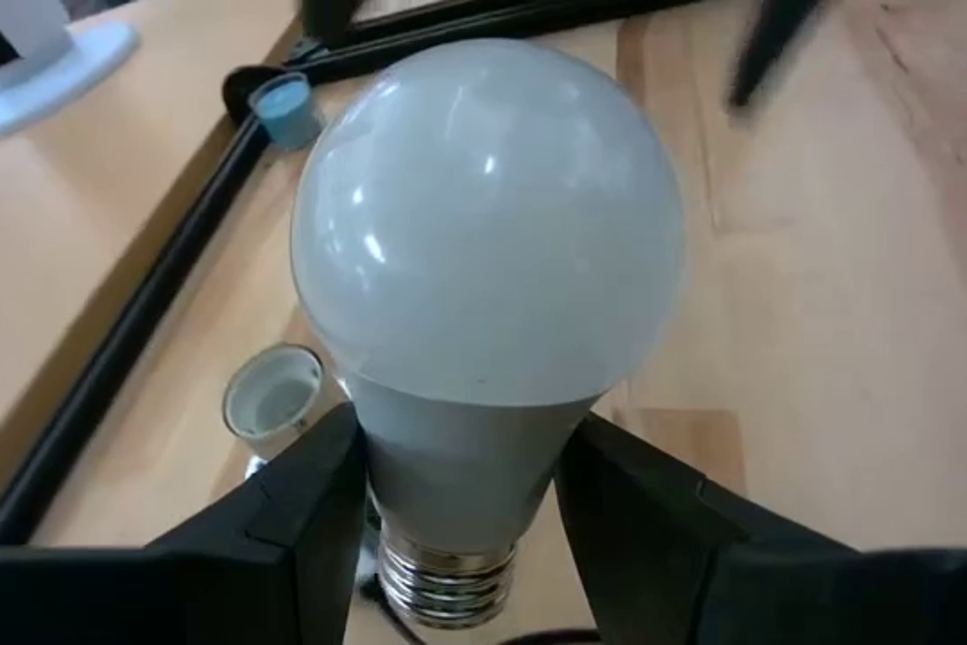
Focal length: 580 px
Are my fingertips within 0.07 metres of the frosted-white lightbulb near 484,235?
yes
